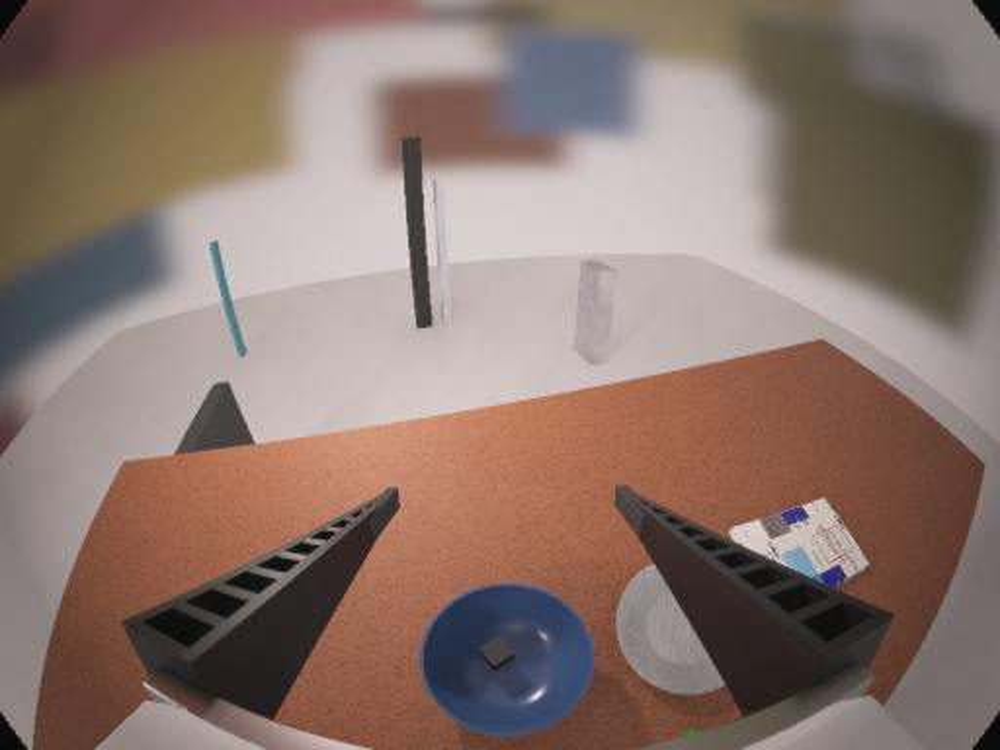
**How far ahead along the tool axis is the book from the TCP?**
0.176 m

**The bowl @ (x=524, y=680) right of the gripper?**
yes

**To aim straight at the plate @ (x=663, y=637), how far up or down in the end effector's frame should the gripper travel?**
0.203 m down

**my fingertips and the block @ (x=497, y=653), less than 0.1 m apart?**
no

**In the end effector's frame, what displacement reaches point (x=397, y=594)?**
0.110 m to the left, 0.178 m down, 0.170 m forward

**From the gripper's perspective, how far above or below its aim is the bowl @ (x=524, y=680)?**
0.217 m down

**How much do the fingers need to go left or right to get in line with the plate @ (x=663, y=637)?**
0.151 m to the right

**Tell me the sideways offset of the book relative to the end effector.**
0.377 m to the right

